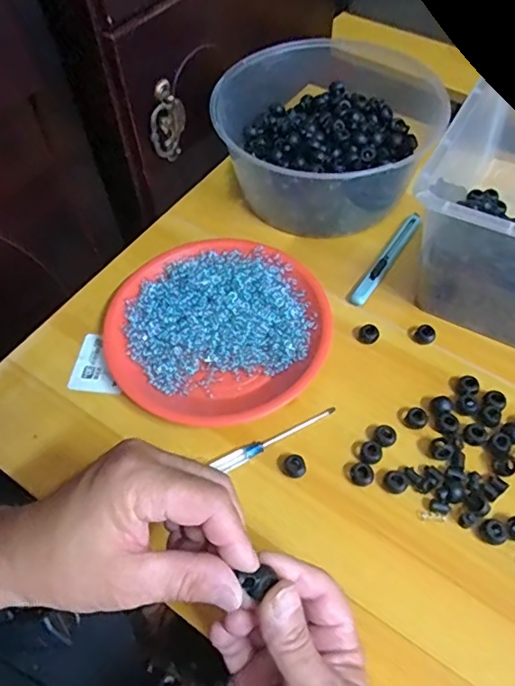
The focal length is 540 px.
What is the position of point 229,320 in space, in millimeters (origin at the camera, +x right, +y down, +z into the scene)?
(-25, -20, 476)

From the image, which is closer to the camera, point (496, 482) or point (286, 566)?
point (286, 566)

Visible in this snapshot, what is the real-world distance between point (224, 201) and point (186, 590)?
1.418 ft

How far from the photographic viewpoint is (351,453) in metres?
0.429

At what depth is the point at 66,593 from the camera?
25.7cm

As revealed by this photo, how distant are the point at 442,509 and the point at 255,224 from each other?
0.338m

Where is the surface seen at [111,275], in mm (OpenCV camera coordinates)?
(-155, -71, 571)

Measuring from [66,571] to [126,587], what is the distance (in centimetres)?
2.9

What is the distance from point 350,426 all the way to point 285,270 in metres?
0.157

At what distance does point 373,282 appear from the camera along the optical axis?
1.679ft

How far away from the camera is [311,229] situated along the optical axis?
1.788 feet

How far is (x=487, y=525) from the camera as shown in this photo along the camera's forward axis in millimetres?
387

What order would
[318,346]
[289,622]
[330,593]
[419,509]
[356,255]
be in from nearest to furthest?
1. [289,622]
2. [330,593]
3. [419,509]
4. [318,346]
5. [356,255]

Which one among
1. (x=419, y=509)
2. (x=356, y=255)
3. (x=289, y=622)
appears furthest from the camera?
(x=356, y=255)

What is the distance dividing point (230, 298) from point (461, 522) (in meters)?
0.260

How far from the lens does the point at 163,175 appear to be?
605mm

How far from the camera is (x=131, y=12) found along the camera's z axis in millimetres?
464

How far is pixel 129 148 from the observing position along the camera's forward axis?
0.566 meters

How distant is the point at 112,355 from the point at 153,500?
0.237m

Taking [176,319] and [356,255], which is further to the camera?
[356,255]

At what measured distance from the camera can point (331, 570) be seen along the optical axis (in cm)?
39.0

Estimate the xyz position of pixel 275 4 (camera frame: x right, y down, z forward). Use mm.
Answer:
(20, -372, 591)

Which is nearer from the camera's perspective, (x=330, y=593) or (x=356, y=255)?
(x=330, y=593)
